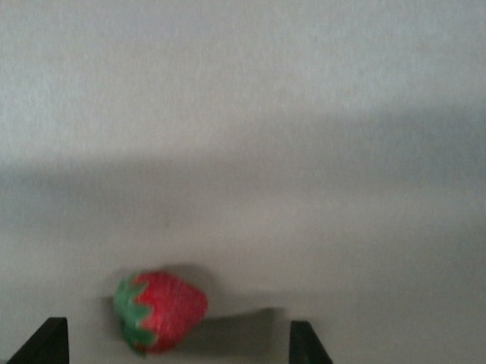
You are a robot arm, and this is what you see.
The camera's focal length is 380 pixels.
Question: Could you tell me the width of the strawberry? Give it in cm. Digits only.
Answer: 3.5

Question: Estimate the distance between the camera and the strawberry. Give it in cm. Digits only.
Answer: 13.7

